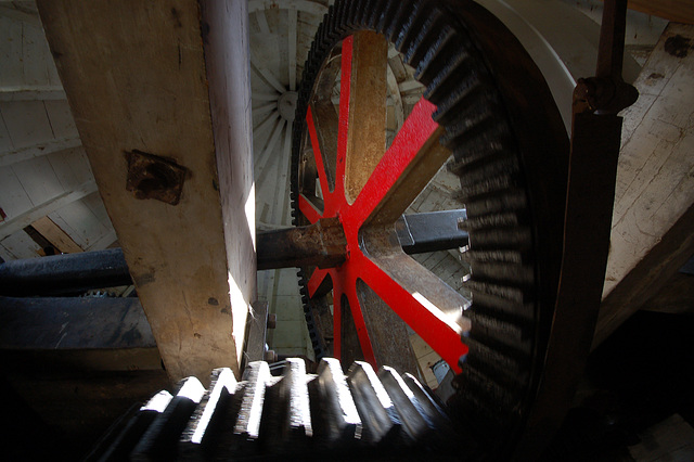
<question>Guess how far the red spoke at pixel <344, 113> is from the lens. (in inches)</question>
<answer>I'd say 57.0 inches.</answer>
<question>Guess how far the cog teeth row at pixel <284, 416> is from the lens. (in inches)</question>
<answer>I'd say 26.8 inches.</answer>
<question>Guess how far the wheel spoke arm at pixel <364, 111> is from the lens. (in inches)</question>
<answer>I'd say 55.1 inches.</answer>
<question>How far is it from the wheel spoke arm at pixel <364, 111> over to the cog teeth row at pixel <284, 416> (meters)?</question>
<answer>The distance is about 1.003 meters.</answer>
